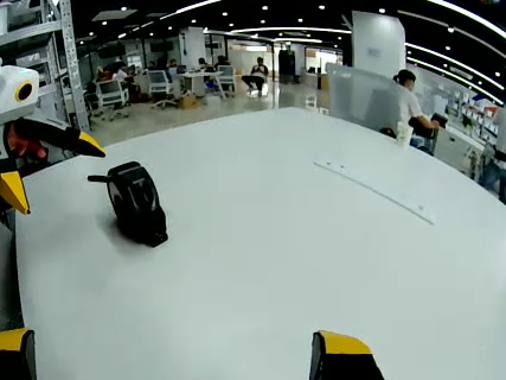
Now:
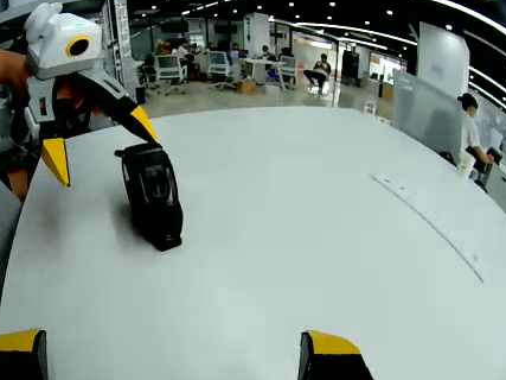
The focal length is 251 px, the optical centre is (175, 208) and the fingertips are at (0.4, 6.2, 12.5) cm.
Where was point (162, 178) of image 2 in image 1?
[148, 188]
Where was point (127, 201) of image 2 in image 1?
[111, 214]
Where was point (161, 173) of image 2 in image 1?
[146, 184]
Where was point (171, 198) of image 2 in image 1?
[154, 204]
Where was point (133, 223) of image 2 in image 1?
[121, 230]
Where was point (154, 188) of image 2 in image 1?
[142, 196]
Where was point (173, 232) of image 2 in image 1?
[160, 230]
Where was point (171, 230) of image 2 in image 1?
[158, 229]
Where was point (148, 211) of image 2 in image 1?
[135, 218]
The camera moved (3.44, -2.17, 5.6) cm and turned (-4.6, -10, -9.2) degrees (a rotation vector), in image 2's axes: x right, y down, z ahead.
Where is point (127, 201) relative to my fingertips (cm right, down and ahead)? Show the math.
Same point in image 1: (111, 214)
Lens distortion: small
Without the rotation = (111, 214) rotated by (4.6, 10, 9.2) degrees = (157, 187)
Disparity in x = 157 - 127 = 30 px
Pixels from centre = 157 - 175 = -18 px
Depth = (focal length · move right - pixels from centre · move ahead) / disparity = (251 · 3.44 - (-18) · 5.6) / 30 = (863.44 - (-100.8)) / 30 = 964.24 / 30 = 32.1 cm
Right of the camera = (x - centre x) · depth / focal length = (127 - 175) · 32.1 / 251 = -6.1 cm
Down from the camera = (y - centre y) · depth / focal length = (201 - 208) · 32.1 / 251 = -0.9 cm
Offset = (right, down, depth) - fingertips = (-6.1, -0.9, 32.1) - (0.4, 6.2, 12.5) = (-6.5, -7.1, 19.6) cm
Would closing now pinch that exact spot? no
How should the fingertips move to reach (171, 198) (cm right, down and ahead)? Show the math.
Same point in image 1: (154, 204)
Lens distortion: small
Without the rotation = (154, 204) rotated by (4.6, 10, 9.2) degrees = (200, 184)
Disparity in x = 200 - 171 = 29 px
Pixels from centre = 200 - 175 = 25 px
Depth = (focal length · move right - pixels from centre · move ahead) / disparity = (251 · 3.44 - 25 · 5.6) / 29 = (863.44 - 140) / 29 = 723.44 / 29 = 24.9 cm
Right of the camera = (x - centre x) · depth / focal length = (171 - 175) · 24.9 / 251 = -0.4 cm
Down from the camera = (y - centre y) · depth / focal length = (198 - 208) · 24.9 / 251 = -1.0 cm
Offset = (right, down, depth) - fingertips = (-0.4, -1.0, 24.9) - (0.4, 6.2, 12.5) = (-0.8, -7.2, 12.4) cm
Would closing now pinch that exact spot? no
